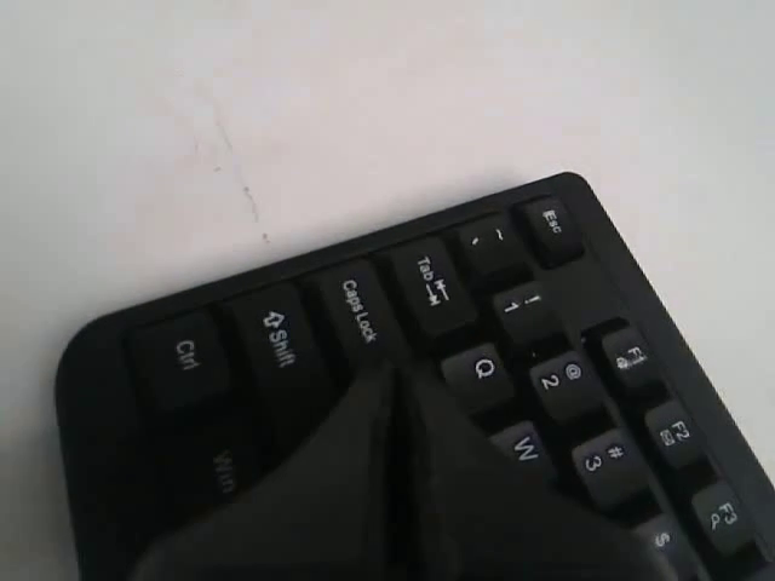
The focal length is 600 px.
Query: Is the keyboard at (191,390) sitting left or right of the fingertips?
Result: left
